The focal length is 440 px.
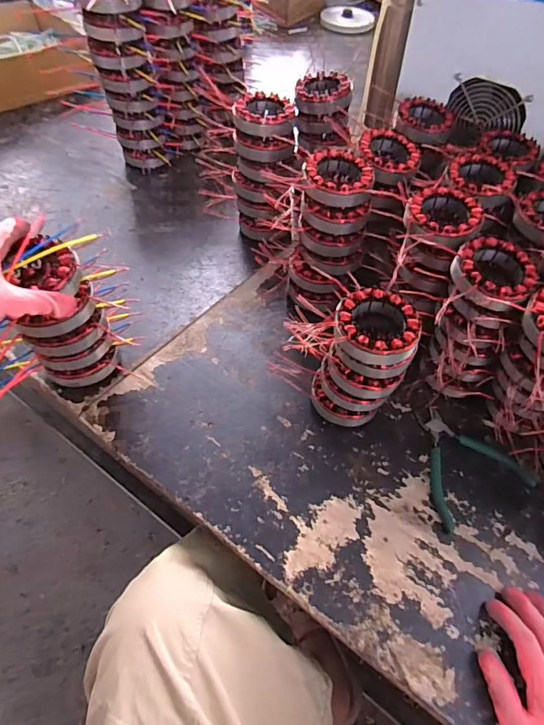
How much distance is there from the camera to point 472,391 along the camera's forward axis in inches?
21.81

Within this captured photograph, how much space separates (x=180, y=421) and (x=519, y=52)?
0.65 meters

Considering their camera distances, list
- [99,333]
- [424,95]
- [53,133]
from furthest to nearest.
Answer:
[53,133] > [424,95] > [99,333]

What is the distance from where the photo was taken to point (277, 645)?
45.9 centimetres

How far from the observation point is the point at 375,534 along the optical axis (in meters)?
0.46

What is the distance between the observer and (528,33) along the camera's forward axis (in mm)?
557

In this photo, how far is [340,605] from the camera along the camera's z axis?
1.367 ft

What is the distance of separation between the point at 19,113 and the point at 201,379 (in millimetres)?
784

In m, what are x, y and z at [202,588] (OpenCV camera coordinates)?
(-0.069, 0.228, 0.443)

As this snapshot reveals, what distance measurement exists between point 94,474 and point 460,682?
918 mm

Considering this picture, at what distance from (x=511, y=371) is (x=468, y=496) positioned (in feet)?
0.50

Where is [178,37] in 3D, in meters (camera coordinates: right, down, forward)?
(-0.148, -0.521, 0.739)

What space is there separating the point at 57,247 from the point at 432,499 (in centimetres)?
48.5

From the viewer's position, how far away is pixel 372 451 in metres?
0.52

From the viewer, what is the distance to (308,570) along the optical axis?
1.435 feet

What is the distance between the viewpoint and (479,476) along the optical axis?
504mm

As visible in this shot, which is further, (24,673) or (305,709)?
(24,673)

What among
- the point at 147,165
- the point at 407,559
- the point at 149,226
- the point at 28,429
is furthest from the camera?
the point at 28,429

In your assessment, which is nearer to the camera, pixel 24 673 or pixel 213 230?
pixel 213 230

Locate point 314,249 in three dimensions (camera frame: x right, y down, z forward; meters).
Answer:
(0.059, -0.150, 0.587)

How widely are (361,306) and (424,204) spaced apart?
0.570 ft

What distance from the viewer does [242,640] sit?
443 mm

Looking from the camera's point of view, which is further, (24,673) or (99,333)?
(24,673)
